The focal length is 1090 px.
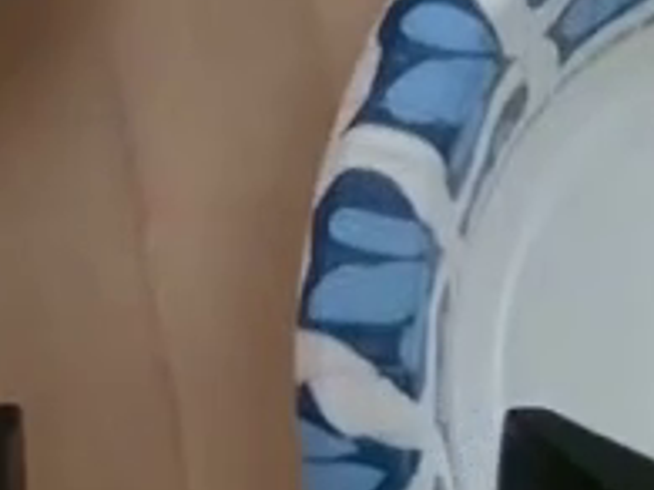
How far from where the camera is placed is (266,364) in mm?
168

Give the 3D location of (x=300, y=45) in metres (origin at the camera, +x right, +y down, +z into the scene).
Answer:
(-0.005, -0.032, 0.176)

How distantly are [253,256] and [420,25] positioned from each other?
0.152 feet

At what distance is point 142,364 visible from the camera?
163mm

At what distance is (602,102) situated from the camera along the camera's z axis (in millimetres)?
188

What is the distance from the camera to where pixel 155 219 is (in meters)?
0.17

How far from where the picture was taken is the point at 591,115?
0.19 m

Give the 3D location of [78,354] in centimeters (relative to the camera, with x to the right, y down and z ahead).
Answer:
(-3.8, 1.6, 16.0)

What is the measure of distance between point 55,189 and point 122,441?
0.130 ft

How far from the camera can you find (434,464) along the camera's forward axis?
133 mm

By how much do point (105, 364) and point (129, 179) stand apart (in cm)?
2.9

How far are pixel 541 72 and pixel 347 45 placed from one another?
0.098 ft

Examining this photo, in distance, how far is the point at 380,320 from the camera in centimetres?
13.3

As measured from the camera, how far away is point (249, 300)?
0.17 metres

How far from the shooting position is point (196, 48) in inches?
6.77

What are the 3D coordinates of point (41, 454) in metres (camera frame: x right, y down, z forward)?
(-0.043, 0.031, 0.157)
